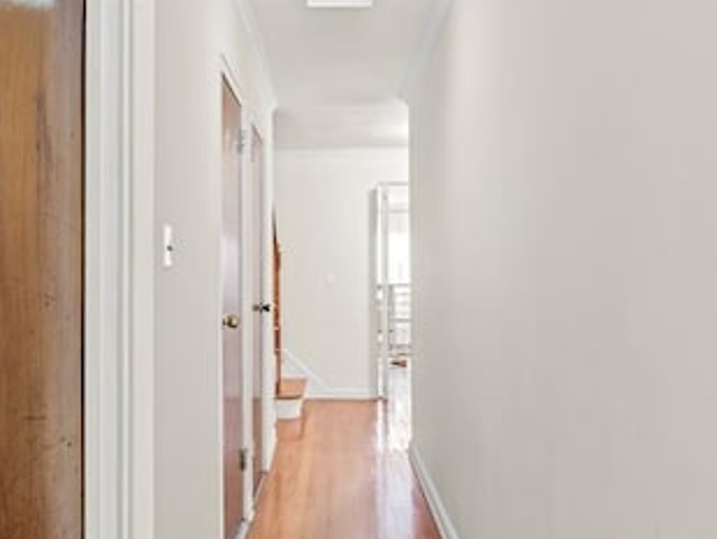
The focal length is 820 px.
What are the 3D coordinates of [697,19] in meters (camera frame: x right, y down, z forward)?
(0.46, -0.34, 1.17)

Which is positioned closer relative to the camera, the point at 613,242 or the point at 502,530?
the point at 613,242

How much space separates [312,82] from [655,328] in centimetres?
391

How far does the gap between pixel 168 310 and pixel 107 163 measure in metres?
0.47

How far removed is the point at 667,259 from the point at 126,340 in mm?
1056

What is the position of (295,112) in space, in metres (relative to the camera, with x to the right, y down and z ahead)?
(-0.45, -1.09, 5.75)

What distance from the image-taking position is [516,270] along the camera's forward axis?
7.45 ft

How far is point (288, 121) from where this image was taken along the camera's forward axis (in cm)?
609

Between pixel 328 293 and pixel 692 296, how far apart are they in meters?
6.12

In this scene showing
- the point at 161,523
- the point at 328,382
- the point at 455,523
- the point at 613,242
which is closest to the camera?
the point at 613,242

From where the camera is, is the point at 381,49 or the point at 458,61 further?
the point at 381,49

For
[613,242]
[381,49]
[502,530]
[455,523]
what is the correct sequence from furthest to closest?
1. [381,49]
2. [455,523]
3. [502,530]
4. [613,242]

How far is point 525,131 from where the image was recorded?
7.08 feet

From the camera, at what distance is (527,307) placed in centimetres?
215

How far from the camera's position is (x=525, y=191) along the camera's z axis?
85.4 inches

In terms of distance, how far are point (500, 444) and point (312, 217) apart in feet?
16.2

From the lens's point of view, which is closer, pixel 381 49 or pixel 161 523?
pixel 161 523

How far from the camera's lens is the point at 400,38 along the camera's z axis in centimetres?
414

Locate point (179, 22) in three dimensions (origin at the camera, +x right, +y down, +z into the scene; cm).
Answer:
(-49, -68, 224)

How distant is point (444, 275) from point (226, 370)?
112 cm

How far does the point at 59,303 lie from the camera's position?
1.53 meters

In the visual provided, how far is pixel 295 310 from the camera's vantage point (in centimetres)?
723

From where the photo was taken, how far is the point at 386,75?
4846 mm
